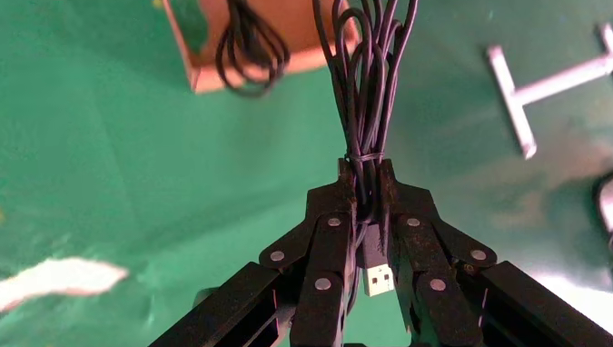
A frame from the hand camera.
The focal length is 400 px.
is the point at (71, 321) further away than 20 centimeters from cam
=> yes
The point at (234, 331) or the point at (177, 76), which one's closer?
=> the point at (234, 331)
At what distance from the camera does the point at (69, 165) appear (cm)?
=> 36.5 centimeters
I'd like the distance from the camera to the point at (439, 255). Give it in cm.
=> 9.7 centimeters
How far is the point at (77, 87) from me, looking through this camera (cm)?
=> 37.7 centimeters
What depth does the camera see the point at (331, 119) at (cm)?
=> 46.8 centimeters
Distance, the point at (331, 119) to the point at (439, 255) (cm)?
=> 38.1 centimeters
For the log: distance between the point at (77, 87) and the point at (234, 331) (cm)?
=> 36.9 centimeters
